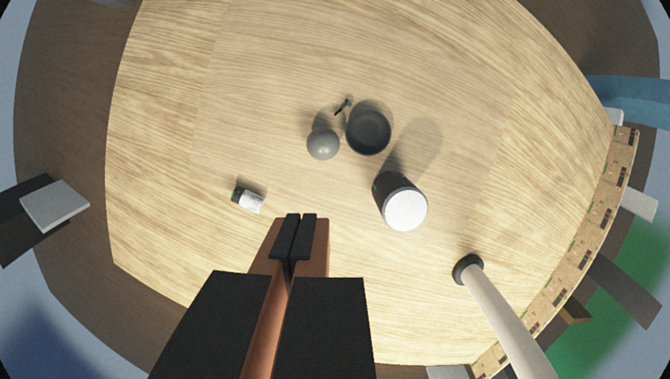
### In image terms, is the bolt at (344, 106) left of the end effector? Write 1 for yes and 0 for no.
0

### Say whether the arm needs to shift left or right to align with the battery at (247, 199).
left

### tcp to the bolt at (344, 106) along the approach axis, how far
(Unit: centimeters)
31.2 centimeters

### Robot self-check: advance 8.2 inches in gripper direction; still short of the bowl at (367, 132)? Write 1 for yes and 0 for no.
1

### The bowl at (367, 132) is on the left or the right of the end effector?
right

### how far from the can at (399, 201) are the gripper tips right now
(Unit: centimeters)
24.6 centimeters

